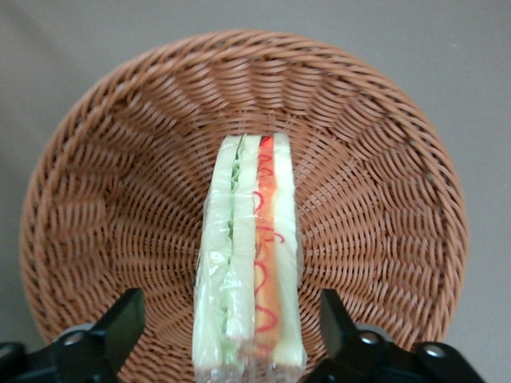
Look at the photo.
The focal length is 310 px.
Q1. Required end-effector translation to the sandwich near (x=248, y=271), in mm? Just the number. Count left and down and forward as positive.
A1. (-8, -18, -11)

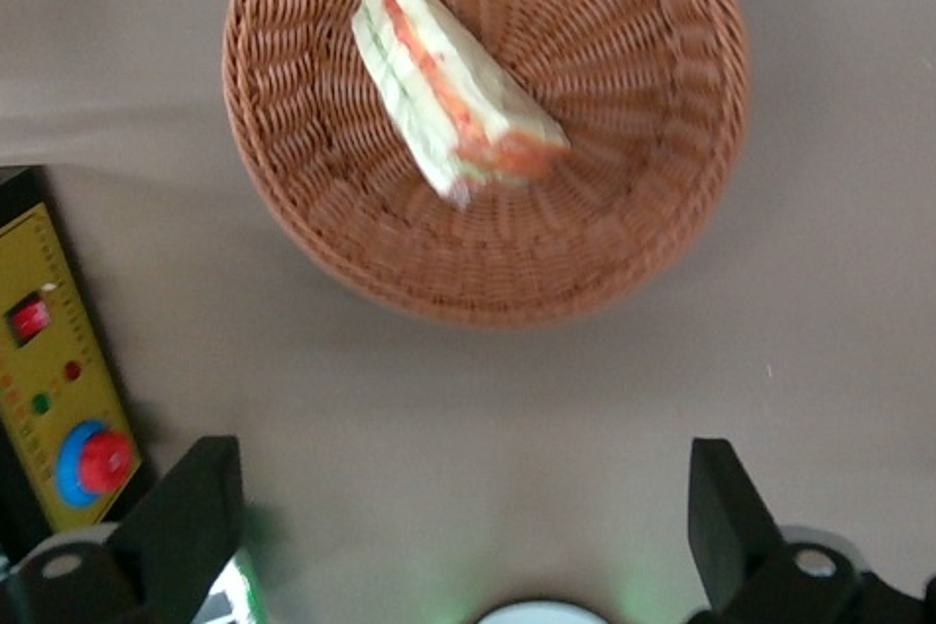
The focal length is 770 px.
Q2. Required end-effector translation to the sandwich, in mm? Just the number. Count left and down and forward as positive.
A2. (+22, -69, +222)

